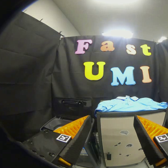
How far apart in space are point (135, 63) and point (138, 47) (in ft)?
1.318

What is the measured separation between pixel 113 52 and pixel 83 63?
524 millimetres

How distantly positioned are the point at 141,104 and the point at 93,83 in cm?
88.8

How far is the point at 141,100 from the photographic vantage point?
46.9 centimetres

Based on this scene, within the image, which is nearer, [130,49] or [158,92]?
[158,92]

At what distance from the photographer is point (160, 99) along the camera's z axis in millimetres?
817

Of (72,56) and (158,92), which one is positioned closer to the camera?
(158,92)

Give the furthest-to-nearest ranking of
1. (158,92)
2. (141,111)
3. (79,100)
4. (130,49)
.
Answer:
(130,49)
(158,92)
(79,100)
(141,111)

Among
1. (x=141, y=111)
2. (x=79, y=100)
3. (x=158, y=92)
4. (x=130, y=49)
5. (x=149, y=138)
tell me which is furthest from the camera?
(x=130, y=49)

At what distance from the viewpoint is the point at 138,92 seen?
101.8 cm

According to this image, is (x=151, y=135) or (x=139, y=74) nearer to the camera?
(x=151, y=135)

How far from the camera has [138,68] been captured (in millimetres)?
1056

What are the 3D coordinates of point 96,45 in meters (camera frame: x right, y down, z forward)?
(0.161, -0.741, 1.312)

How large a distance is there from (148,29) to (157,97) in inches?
105.72

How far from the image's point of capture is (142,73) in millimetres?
1026

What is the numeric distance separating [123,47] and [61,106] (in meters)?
1.299

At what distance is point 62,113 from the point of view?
29.58 inches

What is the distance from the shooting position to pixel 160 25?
1.277 metres

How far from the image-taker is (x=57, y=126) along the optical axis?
2.244 ft

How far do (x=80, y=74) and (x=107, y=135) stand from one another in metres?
1.048

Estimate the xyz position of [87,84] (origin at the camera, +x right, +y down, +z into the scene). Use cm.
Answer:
(4.5, 0.4, 125.6)

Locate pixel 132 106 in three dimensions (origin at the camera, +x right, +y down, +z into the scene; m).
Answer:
(0.228, 0.131, 0.358)

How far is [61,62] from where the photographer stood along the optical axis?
4.248 ft
